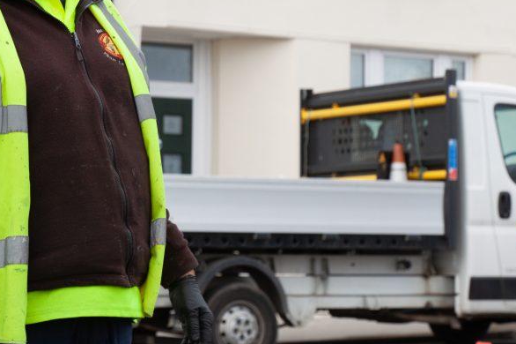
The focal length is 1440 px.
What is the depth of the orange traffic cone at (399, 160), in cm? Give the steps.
Edges: (398, 142), (398, 182)
Physical size ≈ 31.8 cm
Apparent size = 182 - 142 = 40 px
Distance from the camera = focal length · physical size / apparent size = 1440 · 31.8 / 40 = 1144.8 cm
